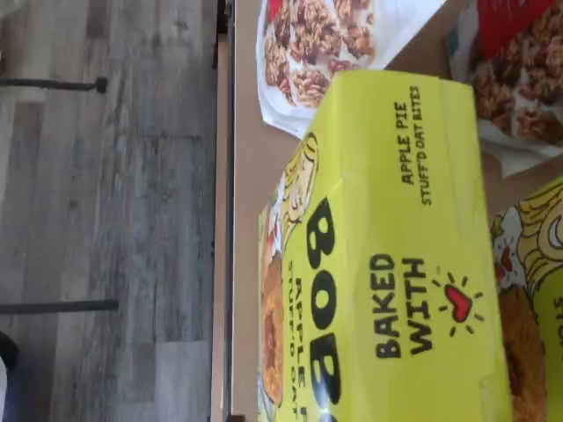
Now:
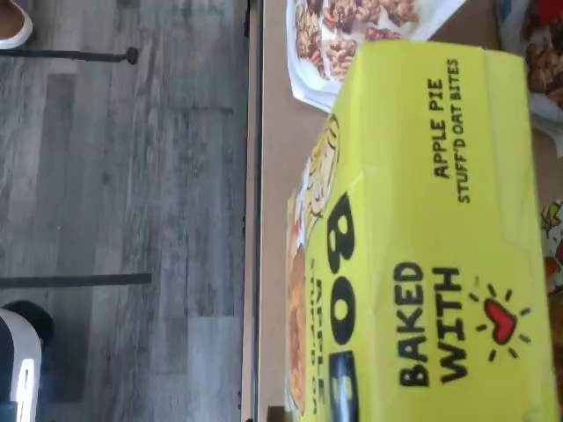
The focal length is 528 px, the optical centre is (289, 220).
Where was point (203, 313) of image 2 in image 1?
[171, 338]
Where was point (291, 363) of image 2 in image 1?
[266, 363]
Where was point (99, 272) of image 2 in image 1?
[66, 298]
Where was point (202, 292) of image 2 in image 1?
[171, 317]
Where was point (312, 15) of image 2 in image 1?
[280, 47]
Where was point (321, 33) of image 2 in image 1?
[288, 64]
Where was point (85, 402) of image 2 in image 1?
out of view
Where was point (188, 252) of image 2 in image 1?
[157, 278]
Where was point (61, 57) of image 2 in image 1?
[29, 85]
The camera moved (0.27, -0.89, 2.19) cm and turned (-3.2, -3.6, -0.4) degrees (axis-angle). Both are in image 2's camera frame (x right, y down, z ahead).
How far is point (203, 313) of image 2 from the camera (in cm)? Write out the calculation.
Same point in image 1: (171, 338)
Lens distortion: small
Without the rotation = (171, 338) rotated by (3.2, 3.6, 0.4) degrees = (206, 305)
Parallax in y = 305 − 313 = -8 px, too small to triangulate
Depth by eye ≈ 98.3 cm
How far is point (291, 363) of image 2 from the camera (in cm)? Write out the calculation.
Same point in image 1: (266, 363)
Lens distortion: small
Without the rotation = (266, 363) rotated by (3.2, 3.6, 0.4) degrees = (298, 332)
Parallax in y = 332 − 363 = -31 px
Pixels from centre = 332 − 220 = 112 px
Depth = (focal length × move down − pixels from centre × move ahead) ÷ parallax = (528 × (-0.89) − 112 × 2.19) ÷ (-31) = (-469.92 − 245.28) ÷ (-31) = -715.2 ÷ (-31) = 23.1 cm
